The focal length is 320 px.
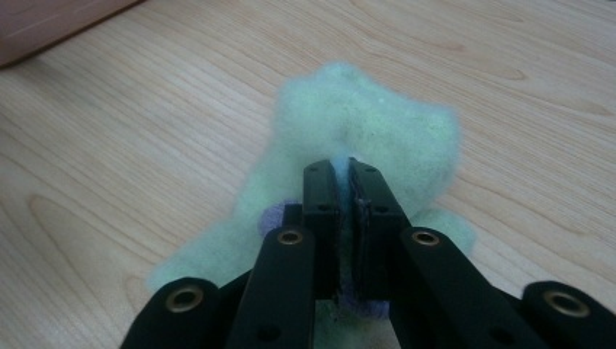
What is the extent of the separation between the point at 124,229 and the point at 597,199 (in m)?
0.220

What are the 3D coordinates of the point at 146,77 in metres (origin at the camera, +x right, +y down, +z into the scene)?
(-0.090, -0.053, 0.174)

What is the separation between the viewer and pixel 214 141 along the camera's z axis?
0.510 feet

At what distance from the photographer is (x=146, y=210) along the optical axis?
134mm

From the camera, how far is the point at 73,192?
0.136 meters

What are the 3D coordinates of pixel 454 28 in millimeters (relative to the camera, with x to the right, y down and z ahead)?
(103, -103, 221)

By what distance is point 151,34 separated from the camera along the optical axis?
194 mm

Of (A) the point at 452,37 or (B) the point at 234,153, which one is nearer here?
(B) the point at 234,153

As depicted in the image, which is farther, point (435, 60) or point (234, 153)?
point (435, 60)

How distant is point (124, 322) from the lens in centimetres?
11.2

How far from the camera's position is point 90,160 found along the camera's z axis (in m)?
0.145

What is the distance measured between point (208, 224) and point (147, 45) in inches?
4.92

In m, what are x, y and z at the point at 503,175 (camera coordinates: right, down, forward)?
(0.098, 0.001, 0.157)

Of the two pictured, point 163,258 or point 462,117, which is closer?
point 163,258

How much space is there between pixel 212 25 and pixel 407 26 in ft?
0.431

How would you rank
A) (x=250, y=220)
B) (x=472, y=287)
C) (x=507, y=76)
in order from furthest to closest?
(x=507, y=76), (x=250, y=220), (x=472, y=287)

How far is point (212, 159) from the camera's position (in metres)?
0.150

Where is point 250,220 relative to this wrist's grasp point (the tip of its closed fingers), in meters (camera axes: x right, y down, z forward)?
(-0.029, 0.010, 0.002)

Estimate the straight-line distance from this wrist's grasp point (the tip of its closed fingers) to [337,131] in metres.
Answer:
0.028

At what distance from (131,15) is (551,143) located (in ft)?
0.863

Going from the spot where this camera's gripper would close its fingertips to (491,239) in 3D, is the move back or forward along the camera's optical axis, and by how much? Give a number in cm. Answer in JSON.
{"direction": "forward", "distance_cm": 2.6}

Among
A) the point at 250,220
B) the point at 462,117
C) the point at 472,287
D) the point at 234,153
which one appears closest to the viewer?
the point at 472,287

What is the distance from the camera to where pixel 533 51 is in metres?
0.214

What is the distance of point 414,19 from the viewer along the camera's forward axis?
223 millimetres

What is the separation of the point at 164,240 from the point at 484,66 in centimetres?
21.1

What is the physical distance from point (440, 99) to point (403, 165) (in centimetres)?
11.3

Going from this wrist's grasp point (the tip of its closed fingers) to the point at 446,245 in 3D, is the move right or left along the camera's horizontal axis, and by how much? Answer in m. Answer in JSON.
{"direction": "right", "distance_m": 0.021}
